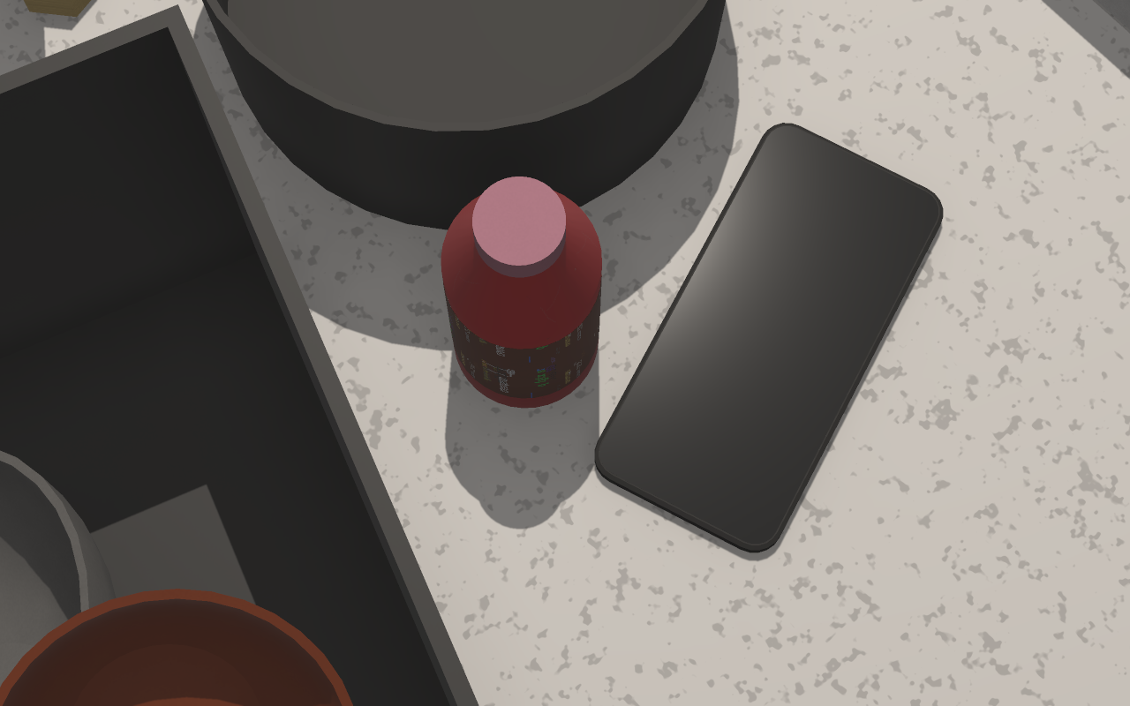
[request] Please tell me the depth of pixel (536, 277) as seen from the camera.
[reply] 0.810 meters
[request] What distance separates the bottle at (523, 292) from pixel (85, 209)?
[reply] 0.149 meters
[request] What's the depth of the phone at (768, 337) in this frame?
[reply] 0.921 meters
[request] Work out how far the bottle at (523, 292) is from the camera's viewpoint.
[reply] 0.814 meters
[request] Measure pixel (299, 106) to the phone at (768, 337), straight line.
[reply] 0.196 meters
